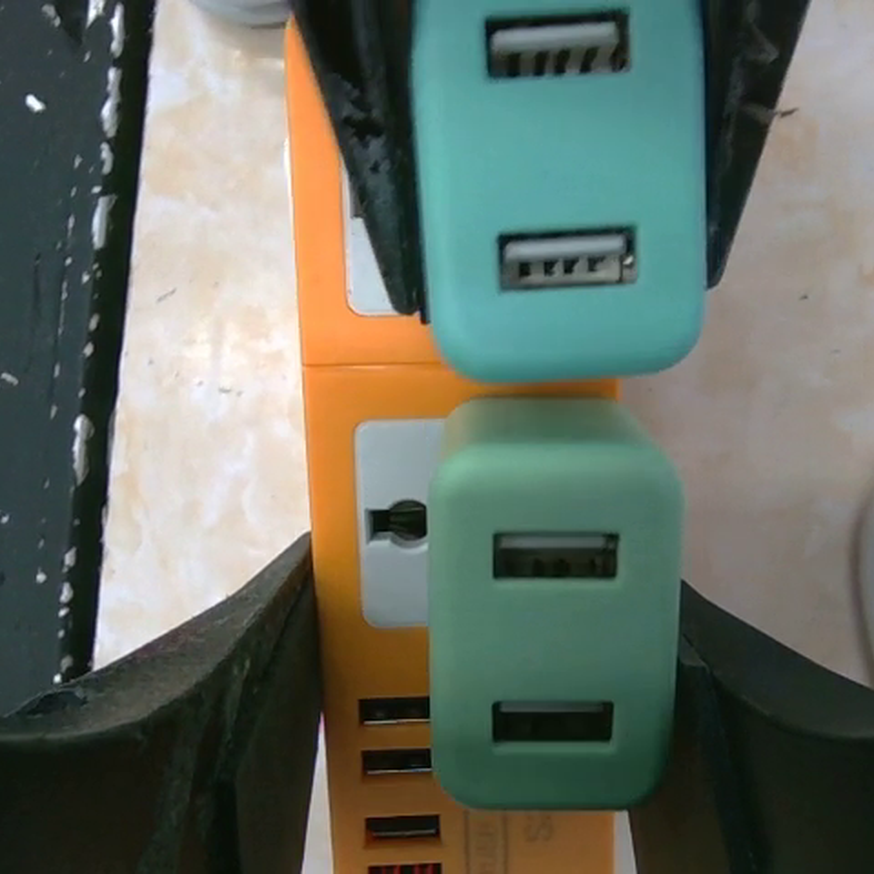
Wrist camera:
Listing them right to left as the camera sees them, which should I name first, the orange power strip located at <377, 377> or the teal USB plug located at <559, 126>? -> the teal USB plug
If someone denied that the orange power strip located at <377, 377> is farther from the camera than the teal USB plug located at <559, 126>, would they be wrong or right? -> wrong
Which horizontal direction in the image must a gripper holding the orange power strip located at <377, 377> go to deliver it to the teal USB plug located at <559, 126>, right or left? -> right
